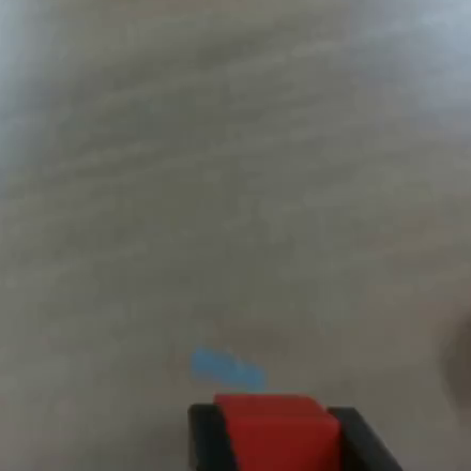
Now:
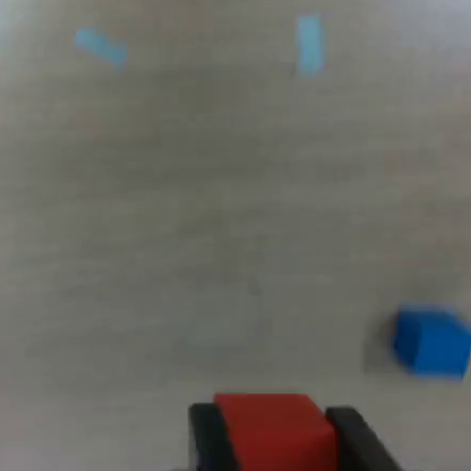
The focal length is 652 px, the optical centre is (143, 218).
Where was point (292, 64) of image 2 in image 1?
out of view
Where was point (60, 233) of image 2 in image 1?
out of view
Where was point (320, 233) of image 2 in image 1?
out of view
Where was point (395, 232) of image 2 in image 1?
out of view
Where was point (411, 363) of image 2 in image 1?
out of view
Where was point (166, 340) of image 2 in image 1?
out of view
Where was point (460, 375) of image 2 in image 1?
out of view
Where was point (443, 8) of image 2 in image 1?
out of view
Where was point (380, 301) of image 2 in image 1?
out of view
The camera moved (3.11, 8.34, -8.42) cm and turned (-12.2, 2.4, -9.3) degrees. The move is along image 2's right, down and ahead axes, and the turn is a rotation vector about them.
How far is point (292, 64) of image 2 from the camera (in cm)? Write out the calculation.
In image 1: out of view, so can't triangulate
Estimated depth ~ 29.3 cm
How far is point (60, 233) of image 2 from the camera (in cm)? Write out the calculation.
In image 1: out of view, so can't triangulate
Estimated depth ~ 30.9 cm
